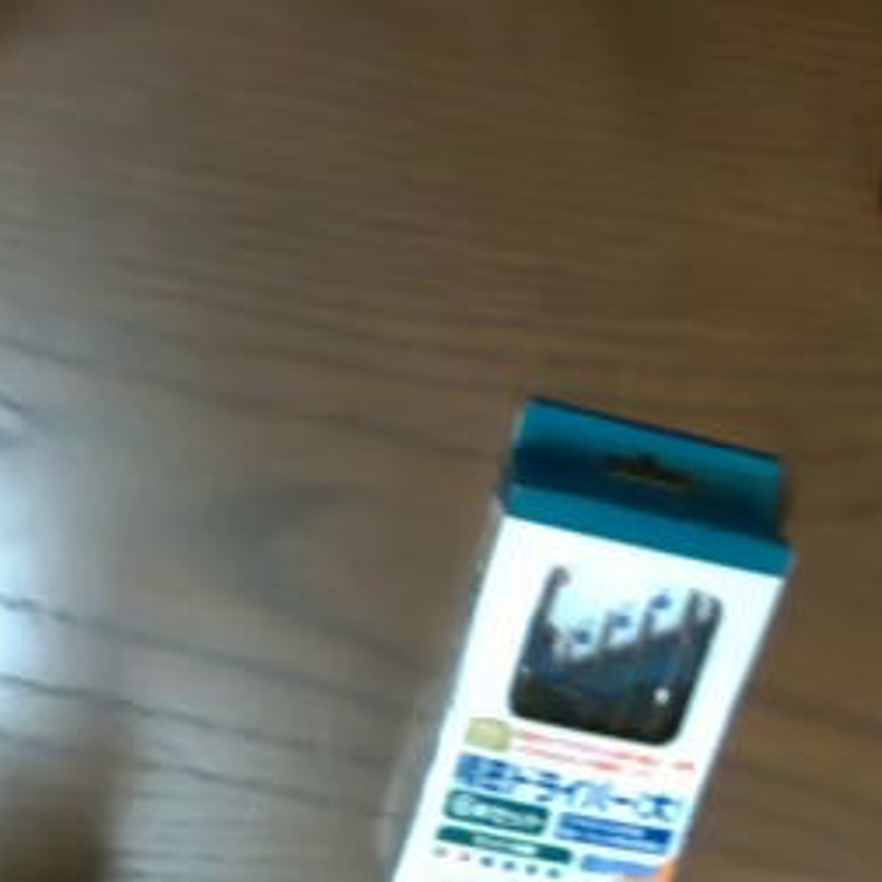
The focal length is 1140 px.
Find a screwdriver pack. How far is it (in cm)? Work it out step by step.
Position in the image: (635, 551)
Edges: (462, 651), (722, 733)
Size in pixels = sqrt((722 - 462)**2 + (733 - 651)**2) = 273 px
Real size ~ 7.5 cm
Distance from the camera = focal length * real size / size in pixels = 1140 * 7.5 / 273 = 31.3 cm
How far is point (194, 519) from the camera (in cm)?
29.5
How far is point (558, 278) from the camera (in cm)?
28.8
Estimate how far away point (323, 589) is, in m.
0.304
